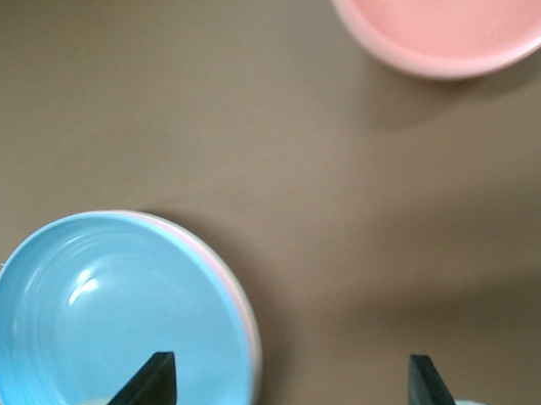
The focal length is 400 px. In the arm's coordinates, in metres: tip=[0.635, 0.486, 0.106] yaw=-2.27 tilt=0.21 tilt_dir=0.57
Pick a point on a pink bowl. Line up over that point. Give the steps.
Pink bowl: pixel (432, 25)
Where the gripper would land: (337, 298)
Offset right in the image ≈ 0.061 m
Offset up in the image ≈ 0.173 m
Image right, in the arm's axes = (cos(yaw), sin(yaw)) = (cos(-2.27), sin(-2.27)) = (-0.644, -0.765)
Image up, in the arm's axes = (-sin(yaw), cos(yaw)) = (0.765, -0.644)
Move = offset right × image right + offset up × image up = 0.061 × (-0.644, -0.765) + 0.173 × (0.765, -0.644) = (0.093, -0.158) m
New position = tip + move = (0.635, 0.486) + (0.093, -0.158) = (0.728, 0.328) m
Length of the move = √(0.093² + (-0.158)²) = 0.183 m
Already lined up (within 0.02 m)? 0.183 ≥ 0.02, so no
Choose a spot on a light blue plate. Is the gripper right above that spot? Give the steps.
Light blue plate: pixel (107, 289)
Where the gripper would land: (337, 298)
Offset right in the image ≈ -0.169 m
Offset up in the image ≈ 0.003 m
Image right, in the arm's axes = (cos(yaw), sin(yaw)) = (cos(-2.27), sin(-2.27)) = (-0.644, -0.765)
Image up, in the arm's axes = (-sin(yaw), cos(yaw)) = (0.765, -0.644)
Move = offset right × image right + offset up × image up = -0.169 × (-0.644, -0.765) + 0.003 × (0.765, -0.644) = (0.111, 0.127) m
New position = tip + move = (0.635, 0.486) + (0.111, 0.127) = (0.746, 0.613) m
Length of the move = √(0.111² + 0.127²) = 0.169 m
Lined up (within 0.02 m)? 0.169 ≥ 0.02, so no
